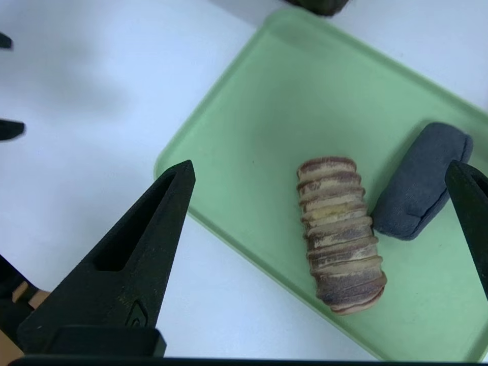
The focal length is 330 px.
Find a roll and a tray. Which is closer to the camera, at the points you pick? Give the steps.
Roll: pixel (338, 239), depth ≈ 30.0 cm
Tray: pixel (277, 101), depth ≈ 37.8 cm
Compare the depths: 30.0 < 37.8
Closer to the camera: roll
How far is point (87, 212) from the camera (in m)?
0.378
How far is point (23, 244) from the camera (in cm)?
37.8
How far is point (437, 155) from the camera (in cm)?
30.3
